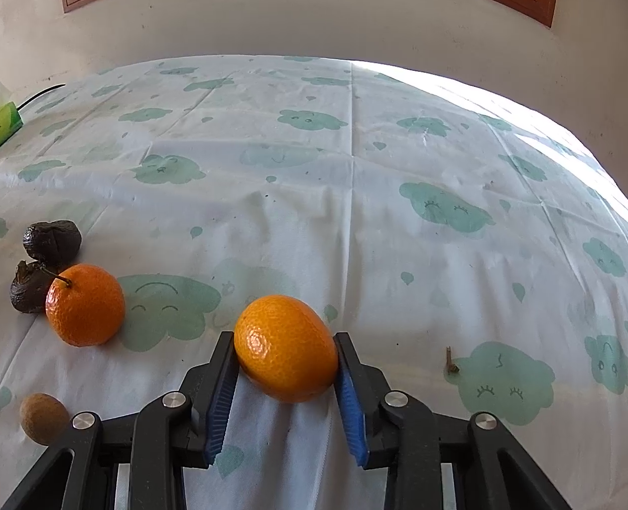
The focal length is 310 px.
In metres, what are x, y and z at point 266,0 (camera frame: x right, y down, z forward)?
(-0.106, -0.678, 0.608)

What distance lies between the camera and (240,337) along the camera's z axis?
0.102 m

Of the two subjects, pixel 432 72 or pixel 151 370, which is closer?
pixel 151 370

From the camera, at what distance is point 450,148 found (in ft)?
0.857

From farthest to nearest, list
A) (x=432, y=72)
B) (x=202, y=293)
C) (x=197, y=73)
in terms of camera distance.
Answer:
(x=432, y=72), (x=197, y=73), (x=202, y=293)

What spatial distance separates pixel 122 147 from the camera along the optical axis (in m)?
0.233

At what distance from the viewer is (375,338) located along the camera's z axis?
13.5cm

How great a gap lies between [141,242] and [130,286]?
0.032 meters

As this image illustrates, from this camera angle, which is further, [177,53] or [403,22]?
[177,53]

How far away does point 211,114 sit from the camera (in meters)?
0.274

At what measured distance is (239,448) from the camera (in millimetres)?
98

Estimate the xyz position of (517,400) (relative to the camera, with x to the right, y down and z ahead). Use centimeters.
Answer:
(10.1, 6.9, 11.4)

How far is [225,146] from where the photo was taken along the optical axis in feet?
0.762

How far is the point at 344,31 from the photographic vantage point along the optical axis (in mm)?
660

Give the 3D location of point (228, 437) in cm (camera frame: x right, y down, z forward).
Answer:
(-3.2, 7.0, 10.0)

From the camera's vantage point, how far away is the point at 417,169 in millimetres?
228

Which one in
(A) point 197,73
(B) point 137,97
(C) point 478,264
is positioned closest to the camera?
(C) point 478,264

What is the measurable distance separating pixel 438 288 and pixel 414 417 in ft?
0.319

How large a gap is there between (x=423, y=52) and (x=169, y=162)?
0.784 meters

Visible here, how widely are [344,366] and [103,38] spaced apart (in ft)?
3.836

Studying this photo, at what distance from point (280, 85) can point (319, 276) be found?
0.289m

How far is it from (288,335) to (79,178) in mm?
228

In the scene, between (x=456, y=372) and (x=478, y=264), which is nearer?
(x=456, y=372)
